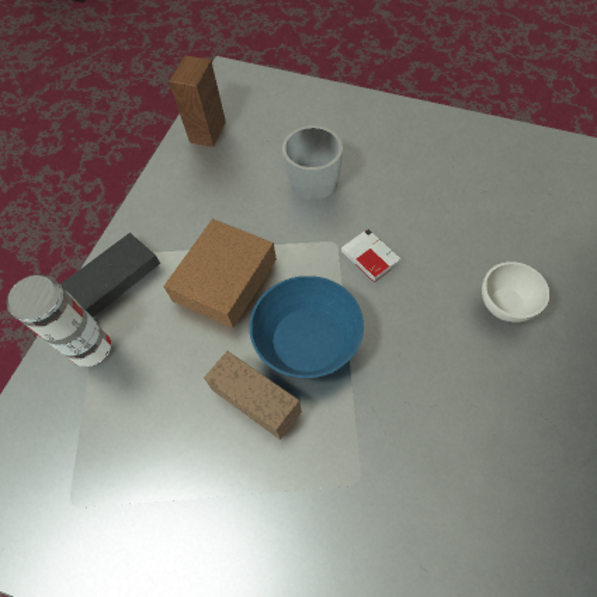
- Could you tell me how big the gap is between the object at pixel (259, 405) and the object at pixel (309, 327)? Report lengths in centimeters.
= 1.2
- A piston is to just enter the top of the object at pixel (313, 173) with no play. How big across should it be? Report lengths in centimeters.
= 7.4
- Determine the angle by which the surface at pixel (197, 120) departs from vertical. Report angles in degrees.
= 0
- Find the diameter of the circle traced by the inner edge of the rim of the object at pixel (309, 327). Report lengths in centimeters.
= 13.0
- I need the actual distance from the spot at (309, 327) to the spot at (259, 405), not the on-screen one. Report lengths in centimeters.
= 13.3
